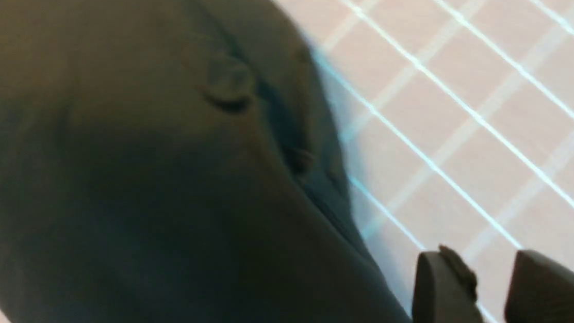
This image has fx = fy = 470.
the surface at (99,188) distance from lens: 28.7 cm
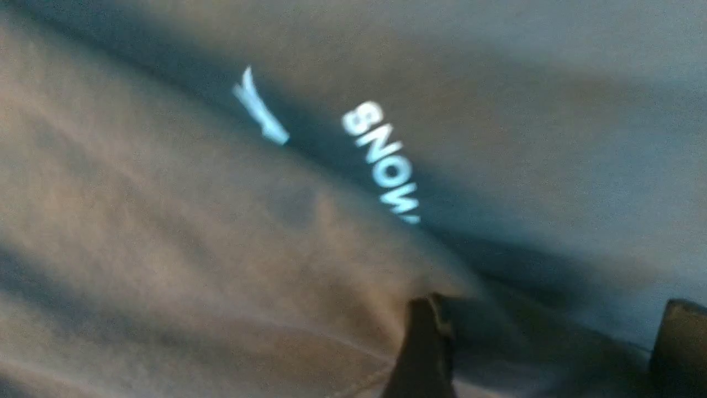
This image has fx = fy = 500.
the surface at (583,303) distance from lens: 14.2 cm
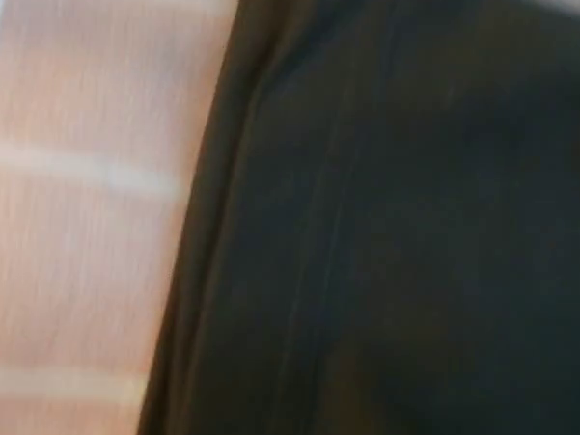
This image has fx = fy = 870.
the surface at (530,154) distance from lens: 18.4 cm
